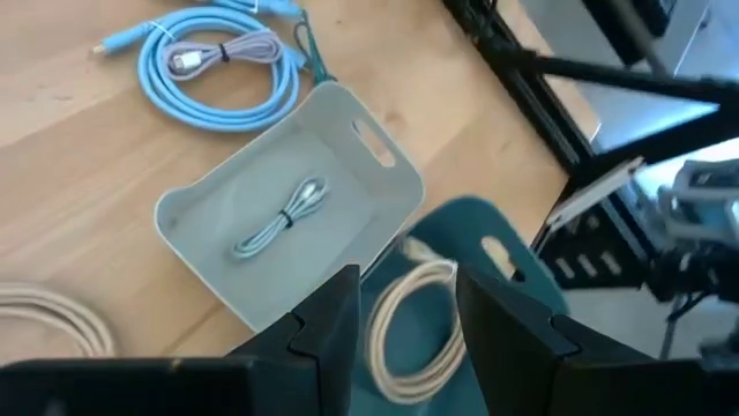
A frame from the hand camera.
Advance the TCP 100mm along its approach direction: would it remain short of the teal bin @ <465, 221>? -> Yep
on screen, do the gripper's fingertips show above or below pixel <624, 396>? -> Above
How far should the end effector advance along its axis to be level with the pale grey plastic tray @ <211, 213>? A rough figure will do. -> 209mm
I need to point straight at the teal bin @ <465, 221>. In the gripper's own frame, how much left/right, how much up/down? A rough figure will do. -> 75mm right, 70mm down
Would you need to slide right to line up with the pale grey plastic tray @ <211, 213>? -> Nope
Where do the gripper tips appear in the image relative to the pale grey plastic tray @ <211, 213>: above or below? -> Below
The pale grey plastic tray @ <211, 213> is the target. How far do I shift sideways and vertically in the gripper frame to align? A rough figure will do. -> 152mm left, 57mm down
